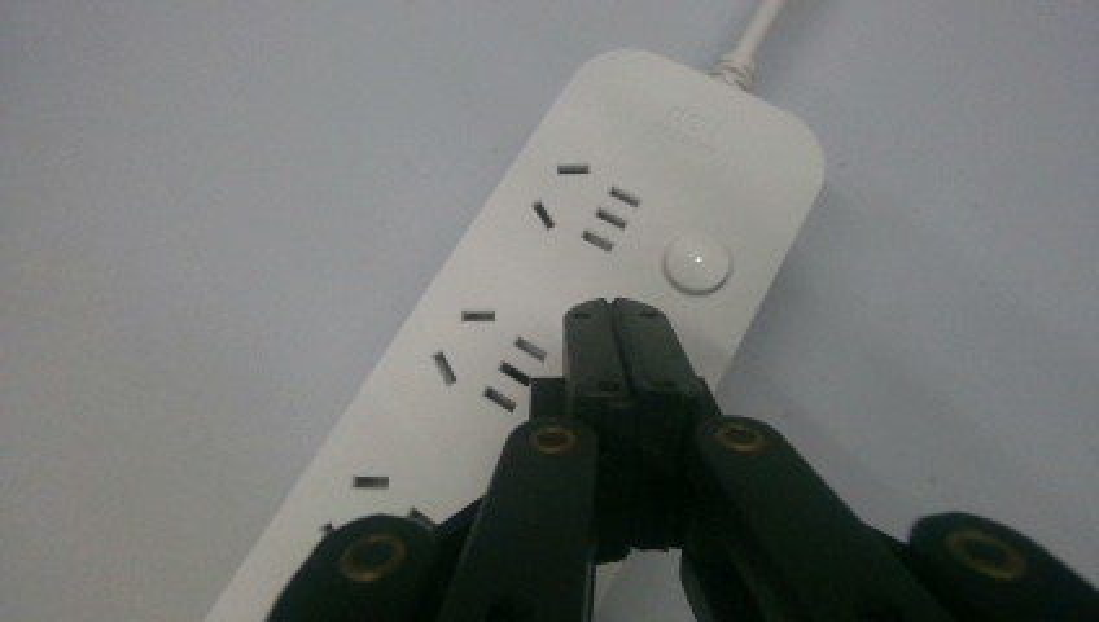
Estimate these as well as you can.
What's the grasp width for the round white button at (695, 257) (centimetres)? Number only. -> 1.4
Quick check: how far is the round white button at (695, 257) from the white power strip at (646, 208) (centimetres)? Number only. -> 1.6
